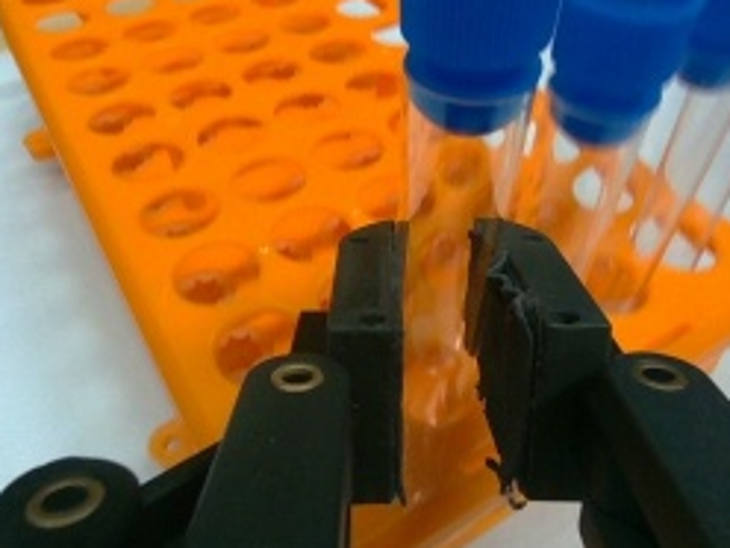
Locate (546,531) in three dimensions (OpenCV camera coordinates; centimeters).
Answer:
(4.2, 5.9, 14.7)

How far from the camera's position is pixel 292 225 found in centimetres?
14.7

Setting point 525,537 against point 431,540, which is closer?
point 431,540

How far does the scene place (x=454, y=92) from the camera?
0.060 m

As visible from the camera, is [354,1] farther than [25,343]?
Yes

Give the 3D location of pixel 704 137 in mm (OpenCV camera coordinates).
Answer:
(55, -22, 102)

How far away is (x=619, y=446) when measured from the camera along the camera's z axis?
0.062m

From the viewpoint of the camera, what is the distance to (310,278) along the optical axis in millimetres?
135

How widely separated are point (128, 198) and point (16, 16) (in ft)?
0.374

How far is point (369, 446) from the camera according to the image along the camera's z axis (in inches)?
3.20

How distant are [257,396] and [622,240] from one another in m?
0.083

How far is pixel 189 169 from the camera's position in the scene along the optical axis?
0.160 m

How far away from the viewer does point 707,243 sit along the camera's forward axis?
0.139 metres

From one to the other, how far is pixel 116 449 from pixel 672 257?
140 mm

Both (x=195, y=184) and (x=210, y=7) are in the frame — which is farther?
(x=210, y=7)

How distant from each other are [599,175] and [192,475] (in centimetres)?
5.9

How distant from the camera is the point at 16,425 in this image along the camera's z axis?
0.168 metres

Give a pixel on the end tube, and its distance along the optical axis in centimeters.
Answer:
[463, 137], 6.4 centimeters
